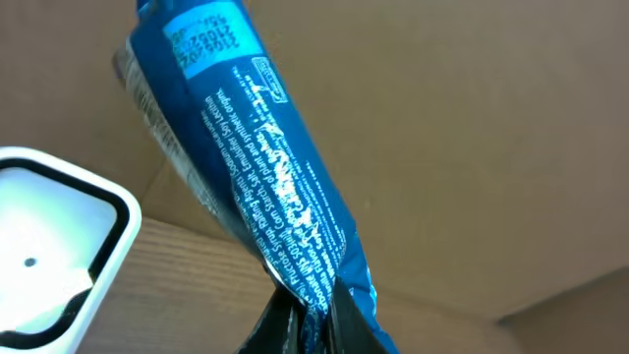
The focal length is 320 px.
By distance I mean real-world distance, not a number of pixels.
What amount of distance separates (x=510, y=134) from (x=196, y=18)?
32.1cm

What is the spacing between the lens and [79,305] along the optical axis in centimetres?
16.6

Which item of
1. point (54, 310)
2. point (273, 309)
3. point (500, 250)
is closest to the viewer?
point (273, 309)

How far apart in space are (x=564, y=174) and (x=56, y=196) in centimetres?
46.8

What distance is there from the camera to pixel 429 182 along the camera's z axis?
13.36 inches

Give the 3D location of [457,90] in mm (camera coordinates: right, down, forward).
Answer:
(123, -72, 268)

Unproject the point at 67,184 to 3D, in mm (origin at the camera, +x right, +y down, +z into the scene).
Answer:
(-143, 5, 184)

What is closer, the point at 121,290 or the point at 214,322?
the point at 121,290

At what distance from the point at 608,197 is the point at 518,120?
222mm

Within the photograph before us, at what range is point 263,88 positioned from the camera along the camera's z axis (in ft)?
0.25

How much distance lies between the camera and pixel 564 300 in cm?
57.4

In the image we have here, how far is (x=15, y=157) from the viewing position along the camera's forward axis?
17.3 centimetres

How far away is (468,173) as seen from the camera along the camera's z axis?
338 millimetres

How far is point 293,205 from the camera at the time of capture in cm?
7.6

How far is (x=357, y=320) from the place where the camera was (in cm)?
6.6

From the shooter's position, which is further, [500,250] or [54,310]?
[500,250]

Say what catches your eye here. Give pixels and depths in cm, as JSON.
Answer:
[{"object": "white scanner", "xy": [49, 245], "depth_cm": 16.9}, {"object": "blue packet", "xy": [265, 187], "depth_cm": 7.5}]

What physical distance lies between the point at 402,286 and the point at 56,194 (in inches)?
17.42
